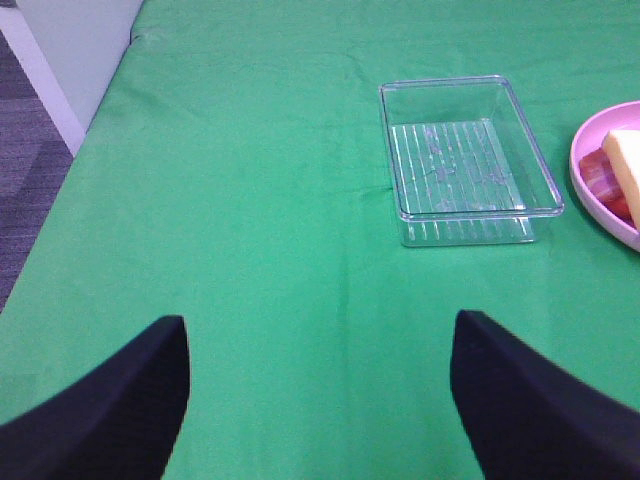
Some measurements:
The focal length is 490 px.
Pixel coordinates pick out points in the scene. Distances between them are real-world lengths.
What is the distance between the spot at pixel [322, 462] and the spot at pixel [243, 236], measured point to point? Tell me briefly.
Best guess: 20.6 cm.
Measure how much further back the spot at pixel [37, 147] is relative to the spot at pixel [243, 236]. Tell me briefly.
Around 115.4 cm, I think.
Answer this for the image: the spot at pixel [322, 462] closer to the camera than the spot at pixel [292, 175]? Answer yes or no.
Yes
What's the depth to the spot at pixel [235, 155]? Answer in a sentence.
It's about 53.2 cm away.
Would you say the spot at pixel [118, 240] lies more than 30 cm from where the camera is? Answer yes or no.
Yes
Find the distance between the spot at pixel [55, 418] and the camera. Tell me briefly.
Around 7.5 cm.
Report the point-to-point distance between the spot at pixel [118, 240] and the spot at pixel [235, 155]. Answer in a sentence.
That's roughly 14.9 cm.
